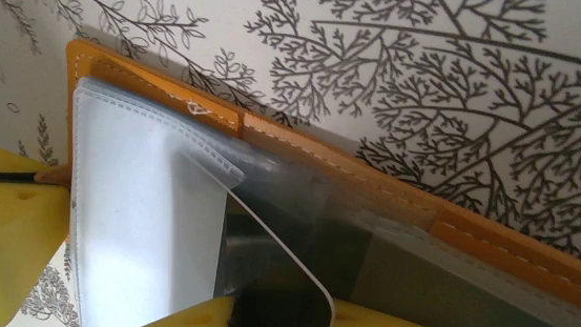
Is the straight-line distance from the robot's fingertips to the holder at x=370, y=181 at most 2 in?
1) No 2) Yes
2) Yes

Compared to the holder at x=370, y=181, is the shiny grey credit card at x=270, y=258 down or up on screen?
1) up 2) down
2) down

Look at the holder at x=370, y=181: is the shiny grey credit card at x=270, y=258 to its left or its right in the photo?
1) right 2) left
2) left

